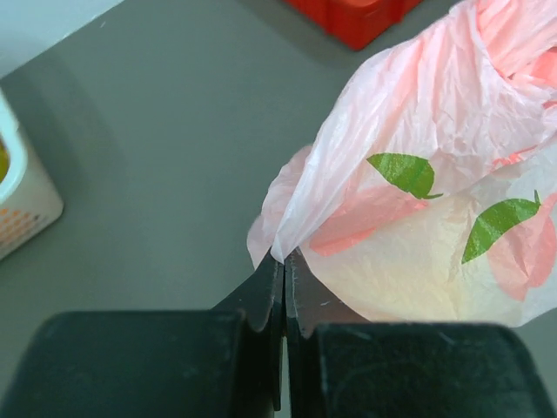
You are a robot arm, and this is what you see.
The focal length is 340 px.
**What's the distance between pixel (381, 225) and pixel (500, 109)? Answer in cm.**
Approx. 7.3 centimetres

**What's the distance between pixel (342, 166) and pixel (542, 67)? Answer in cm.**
Approx. 10.6 centimetres

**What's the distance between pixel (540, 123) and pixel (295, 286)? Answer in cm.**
Approx. 14.0 centimetres

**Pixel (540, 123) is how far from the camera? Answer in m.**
Approx. 0.154 metres

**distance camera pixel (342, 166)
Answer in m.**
Approx. 0.140 metres

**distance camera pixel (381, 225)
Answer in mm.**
Approx. 167 millimetres

